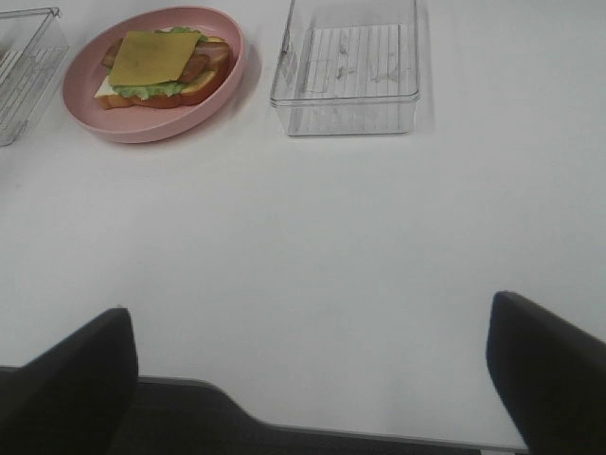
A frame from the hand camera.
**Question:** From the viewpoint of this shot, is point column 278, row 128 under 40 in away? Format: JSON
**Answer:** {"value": true}

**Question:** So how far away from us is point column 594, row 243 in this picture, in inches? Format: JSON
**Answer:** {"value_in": 14.0}

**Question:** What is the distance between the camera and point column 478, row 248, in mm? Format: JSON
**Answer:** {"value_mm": 365}

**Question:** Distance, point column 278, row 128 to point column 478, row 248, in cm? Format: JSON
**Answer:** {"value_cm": 22.1}

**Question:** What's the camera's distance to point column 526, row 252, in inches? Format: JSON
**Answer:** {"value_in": 14.1}

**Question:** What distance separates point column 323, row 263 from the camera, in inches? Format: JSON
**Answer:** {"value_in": 14.9}

